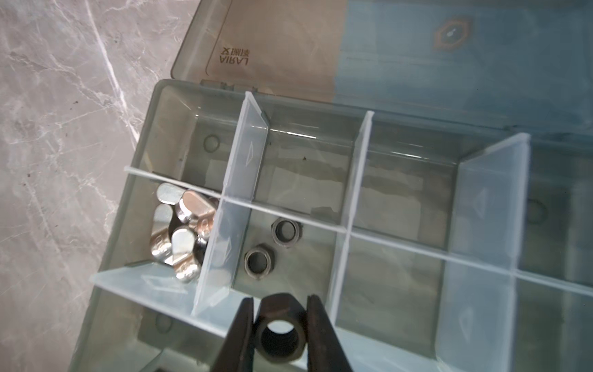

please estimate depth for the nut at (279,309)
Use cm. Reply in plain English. Approximately 8.8 cm.
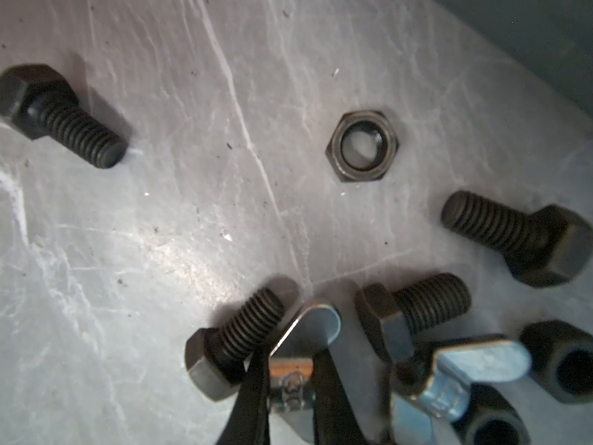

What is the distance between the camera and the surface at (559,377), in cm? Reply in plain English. 8.6 cm from the camera.
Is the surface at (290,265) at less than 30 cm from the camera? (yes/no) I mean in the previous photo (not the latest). yes
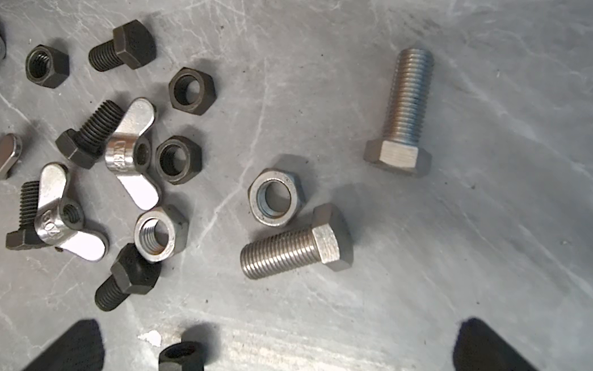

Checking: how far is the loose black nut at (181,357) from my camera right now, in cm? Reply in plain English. About 19.0 cm.
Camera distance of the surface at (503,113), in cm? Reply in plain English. I'd say 16.6 cm.
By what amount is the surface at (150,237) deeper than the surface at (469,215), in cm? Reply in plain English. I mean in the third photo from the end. Estimated 2.5 cm.
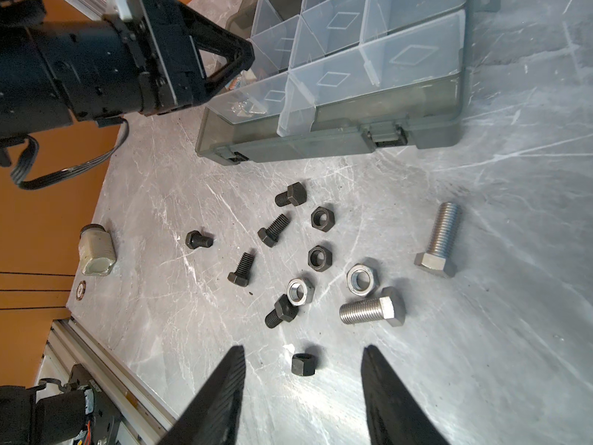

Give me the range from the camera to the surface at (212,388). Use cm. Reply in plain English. 7.3 cm.
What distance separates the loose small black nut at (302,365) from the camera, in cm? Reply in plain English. Close to 21.3 cm.
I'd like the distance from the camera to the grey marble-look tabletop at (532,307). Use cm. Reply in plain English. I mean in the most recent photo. That's 15.5 cm.
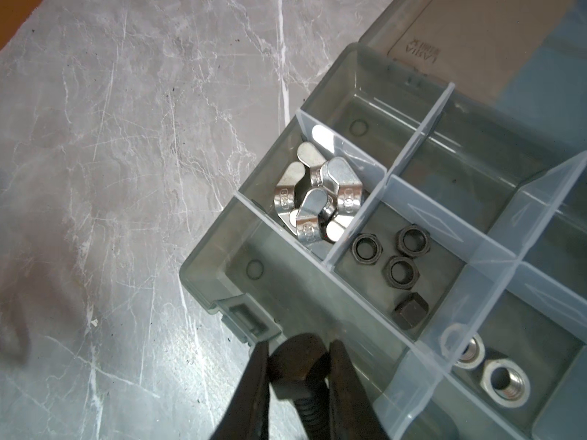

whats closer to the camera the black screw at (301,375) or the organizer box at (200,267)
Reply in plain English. I'd say the black screw.
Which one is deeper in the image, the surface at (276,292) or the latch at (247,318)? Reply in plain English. The surface at (276,292) lies farther out.
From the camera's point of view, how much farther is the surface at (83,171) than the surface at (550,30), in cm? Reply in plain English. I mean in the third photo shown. Around 5.6 cm deeper.
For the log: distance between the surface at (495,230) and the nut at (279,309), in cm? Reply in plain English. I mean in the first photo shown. Just about 11.7 cm.
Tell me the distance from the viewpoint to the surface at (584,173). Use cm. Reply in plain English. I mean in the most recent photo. Approximately 13.0 cm.
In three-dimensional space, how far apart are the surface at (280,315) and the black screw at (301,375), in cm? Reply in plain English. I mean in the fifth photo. About 11.7 cm, straight-line.
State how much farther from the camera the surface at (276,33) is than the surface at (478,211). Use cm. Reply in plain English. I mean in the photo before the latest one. Looks like 9.7 cm.
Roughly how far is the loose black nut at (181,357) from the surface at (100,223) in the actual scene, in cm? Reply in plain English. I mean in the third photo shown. ~8.2 cm
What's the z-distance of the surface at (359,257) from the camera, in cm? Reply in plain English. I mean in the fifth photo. 17.6 cm or so.
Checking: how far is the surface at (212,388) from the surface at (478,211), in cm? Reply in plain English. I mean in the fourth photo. Around 19.8 cm.
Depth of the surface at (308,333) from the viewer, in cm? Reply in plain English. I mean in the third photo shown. That's 19.1 cm.
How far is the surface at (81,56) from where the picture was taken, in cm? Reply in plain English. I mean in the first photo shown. Roughly 22.8 cm.
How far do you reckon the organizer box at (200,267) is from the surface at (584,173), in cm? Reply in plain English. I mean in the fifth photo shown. That's roughly 23.7 cm.
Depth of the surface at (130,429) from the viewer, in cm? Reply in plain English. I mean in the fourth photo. Depth: 36.8 cm.
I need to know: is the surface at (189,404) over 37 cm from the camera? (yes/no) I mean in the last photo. no
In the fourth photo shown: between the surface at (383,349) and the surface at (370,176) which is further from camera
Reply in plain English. It would be the surface at (370,176).
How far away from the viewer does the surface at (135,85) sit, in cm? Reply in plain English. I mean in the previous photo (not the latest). I'd estimate 18.2 cm.
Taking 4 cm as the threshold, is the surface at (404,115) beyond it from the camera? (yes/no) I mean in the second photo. yes
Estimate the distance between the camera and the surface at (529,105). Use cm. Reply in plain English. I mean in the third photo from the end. Depth: 16.3 cm.
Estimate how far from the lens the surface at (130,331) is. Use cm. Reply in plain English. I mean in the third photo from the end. Roughly 21.3 cm.
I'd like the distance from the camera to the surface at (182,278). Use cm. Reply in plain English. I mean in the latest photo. The camera is 16.5 cm from the surface at (182,278).
